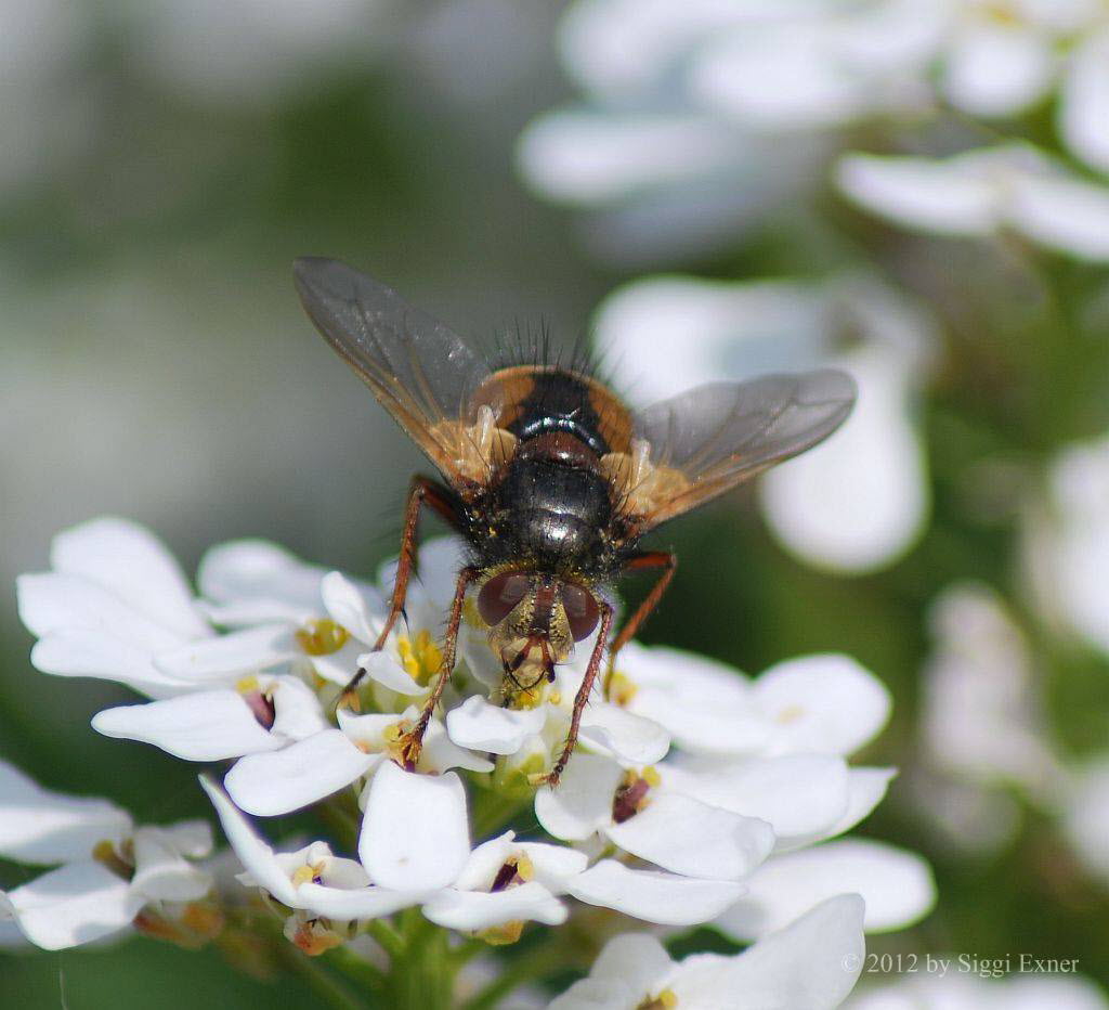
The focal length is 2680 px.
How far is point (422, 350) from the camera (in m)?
0.084
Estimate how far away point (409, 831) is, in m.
0.071
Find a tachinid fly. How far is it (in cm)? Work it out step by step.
Location: (552, 475)
Opposite edges: (313, 320), (814, 444)
Size in pixels = √((814 - 313)² + (444 - 320)²) = 516 px
True size ≈ 1.6 cm
Distance = focal length · true size / size in pixels = 2680 · 1.6 / 516 = 8.3 cm
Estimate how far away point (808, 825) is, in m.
0.075
